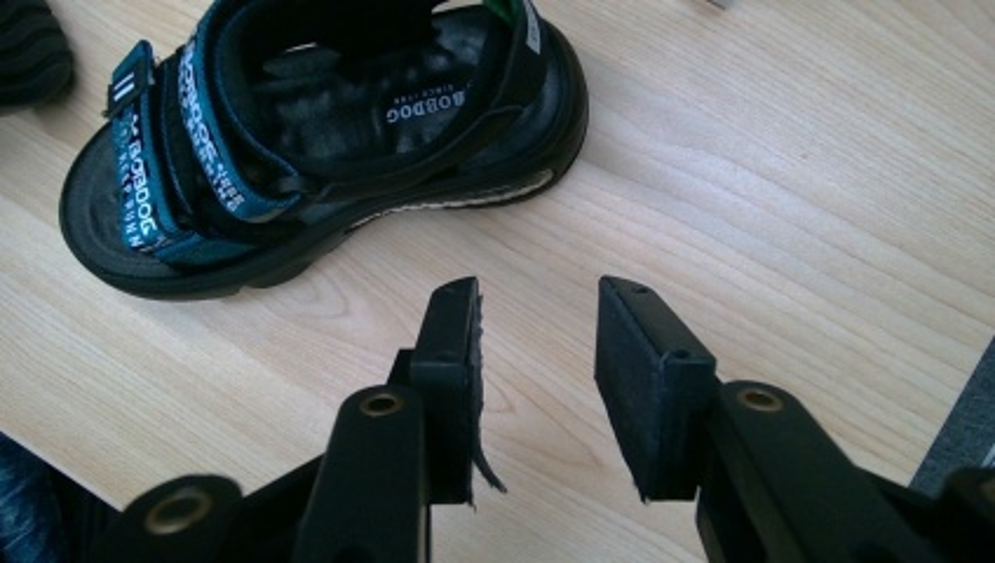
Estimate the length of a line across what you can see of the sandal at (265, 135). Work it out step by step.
Physical span: about 18.2 cm
Opposite edges: (61, 206), (560, 33)
Span in pixels = sqrt((560 - 61)^2 + (206 - 33)^2) = 528 px
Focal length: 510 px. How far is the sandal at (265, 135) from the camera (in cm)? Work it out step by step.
Depth = focal length * physical span / span in pixels = 510 * 18.2 / 528 = 17.6 cm
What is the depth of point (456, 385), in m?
0.076
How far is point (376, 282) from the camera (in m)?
0.204
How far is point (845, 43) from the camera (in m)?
0.198
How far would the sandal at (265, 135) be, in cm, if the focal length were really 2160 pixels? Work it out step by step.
Depth = focal length * physical span / span in pixels = 2160 * 18.2 / 528 = 74.5 cm
